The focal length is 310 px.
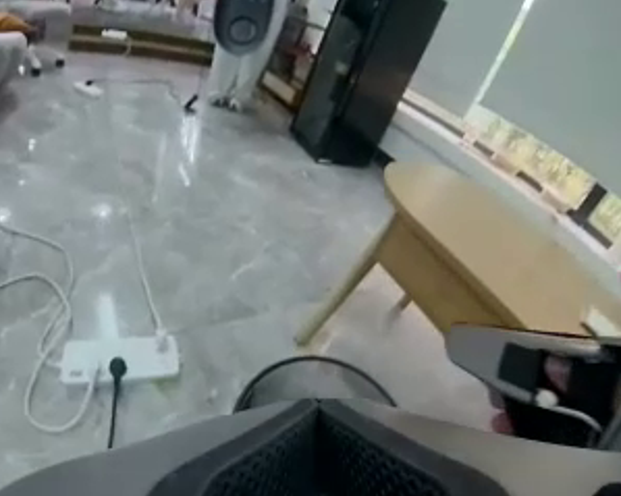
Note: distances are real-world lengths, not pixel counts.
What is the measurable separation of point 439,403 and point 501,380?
72.8cm

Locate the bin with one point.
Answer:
(306, 382)

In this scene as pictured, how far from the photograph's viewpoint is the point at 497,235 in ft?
1.61

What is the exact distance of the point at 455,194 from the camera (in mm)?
587

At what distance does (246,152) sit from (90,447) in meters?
1.34

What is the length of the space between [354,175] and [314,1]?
6.322 feet

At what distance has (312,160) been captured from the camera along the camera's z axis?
1681 millimetres

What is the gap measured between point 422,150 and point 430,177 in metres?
1.29

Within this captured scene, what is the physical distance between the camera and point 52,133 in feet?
3.43

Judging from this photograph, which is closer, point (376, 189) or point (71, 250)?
point (71, 250)

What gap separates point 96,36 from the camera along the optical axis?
7.179 ft

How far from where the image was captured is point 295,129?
1.82m

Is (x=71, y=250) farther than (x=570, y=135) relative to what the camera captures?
No

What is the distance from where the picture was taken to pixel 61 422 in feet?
1.36

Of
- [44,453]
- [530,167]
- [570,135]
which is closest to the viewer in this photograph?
[44,453]

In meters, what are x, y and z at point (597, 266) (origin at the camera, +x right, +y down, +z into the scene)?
(1.224, 0.081, 1.067)

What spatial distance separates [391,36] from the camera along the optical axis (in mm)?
1322

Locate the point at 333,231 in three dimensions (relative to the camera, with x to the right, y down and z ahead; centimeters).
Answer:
(8.8, -6.4, 119.1)
